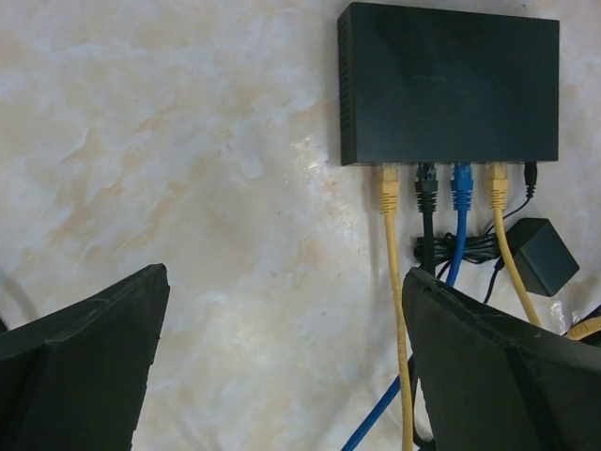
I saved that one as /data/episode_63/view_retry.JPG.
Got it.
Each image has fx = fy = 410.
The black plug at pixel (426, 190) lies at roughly 28.1 centimeters from the camera.
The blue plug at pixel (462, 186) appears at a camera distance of 28.8 centimeters.
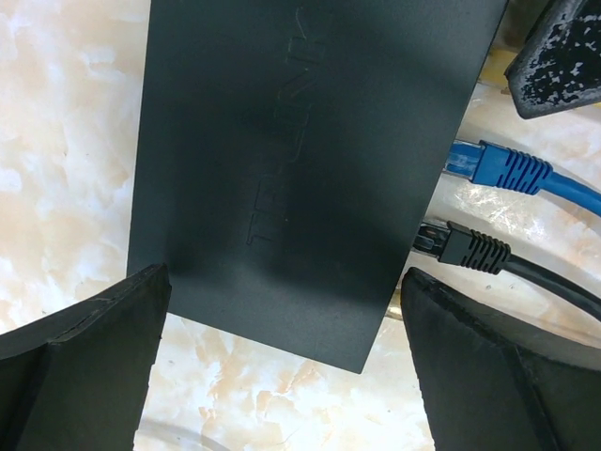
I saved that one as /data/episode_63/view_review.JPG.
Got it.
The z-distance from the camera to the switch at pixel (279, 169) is 13.2 centimeters.
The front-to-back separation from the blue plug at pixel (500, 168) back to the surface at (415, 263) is 3.3 centimeters.
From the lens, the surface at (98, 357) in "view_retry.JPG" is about 9.3 centimeters away.
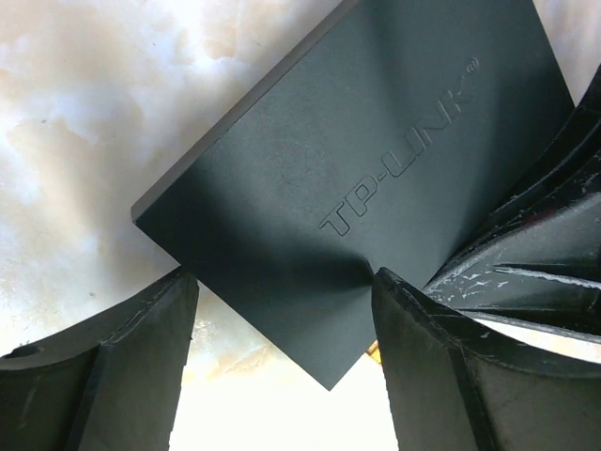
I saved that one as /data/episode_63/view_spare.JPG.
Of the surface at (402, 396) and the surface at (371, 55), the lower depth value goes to the surface at (402, 396).
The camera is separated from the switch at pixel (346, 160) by 13.8 centimeters.
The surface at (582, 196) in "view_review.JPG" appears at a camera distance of 13.2 centimeters.
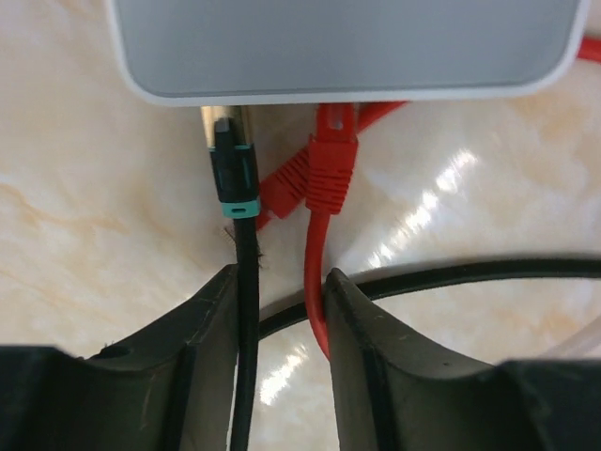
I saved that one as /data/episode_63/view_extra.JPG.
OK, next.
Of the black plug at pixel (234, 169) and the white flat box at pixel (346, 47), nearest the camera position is the white flat box.
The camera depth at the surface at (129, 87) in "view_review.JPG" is 15.6 centimeters.
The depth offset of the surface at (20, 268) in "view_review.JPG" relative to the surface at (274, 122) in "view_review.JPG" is 7.0 centimeters.
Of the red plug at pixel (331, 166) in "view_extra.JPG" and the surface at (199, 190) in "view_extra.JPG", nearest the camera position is the red plug at pixel (331, 166) in "view_extra.JPG".
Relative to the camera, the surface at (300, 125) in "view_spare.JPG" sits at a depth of 12.9 centimeters.
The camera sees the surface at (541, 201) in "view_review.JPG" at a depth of 14.8 centimeters.
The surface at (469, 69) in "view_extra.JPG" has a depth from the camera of 8.3 centimeters.
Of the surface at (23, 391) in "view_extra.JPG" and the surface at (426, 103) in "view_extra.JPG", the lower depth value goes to the surface at (23, 391) in "view_extra.JPG".
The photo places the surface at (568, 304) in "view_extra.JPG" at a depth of 15.9 centimeters.
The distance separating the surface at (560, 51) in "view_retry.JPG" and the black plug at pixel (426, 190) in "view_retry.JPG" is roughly 17.1 centimeters.
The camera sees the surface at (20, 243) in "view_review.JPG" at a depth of 19.2 centimeters.
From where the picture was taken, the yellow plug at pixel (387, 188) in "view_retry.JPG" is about 27.2 centimeters away.
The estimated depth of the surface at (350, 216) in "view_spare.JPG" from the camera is 14.4 centimeters.
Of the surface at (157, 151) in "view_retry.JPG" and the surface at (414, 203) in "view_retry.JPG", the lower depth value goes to the surface at (157, 151) in "view_retry.JPG".
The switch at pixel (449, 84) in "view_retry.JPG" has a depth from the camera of 27.2 centimeters.
